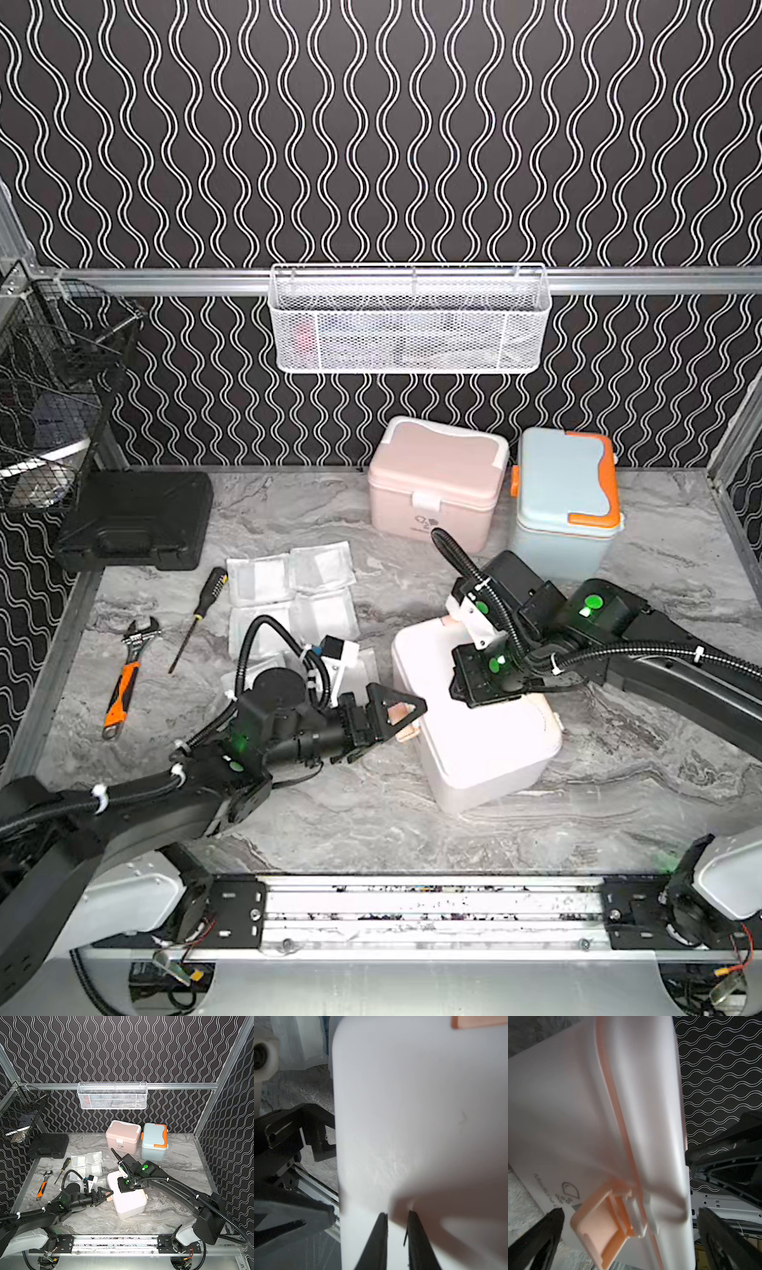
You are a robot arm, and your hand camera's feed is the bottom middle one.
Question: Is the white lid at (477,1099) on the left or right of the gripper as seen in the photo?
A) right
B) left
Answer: A) right

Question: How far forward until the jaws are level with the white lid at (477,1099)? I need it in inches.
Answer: 0.2 inches

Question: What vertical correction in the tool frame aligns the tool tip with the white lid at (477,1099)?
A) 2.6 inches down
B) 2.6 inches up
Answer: B) 2.6 inches up

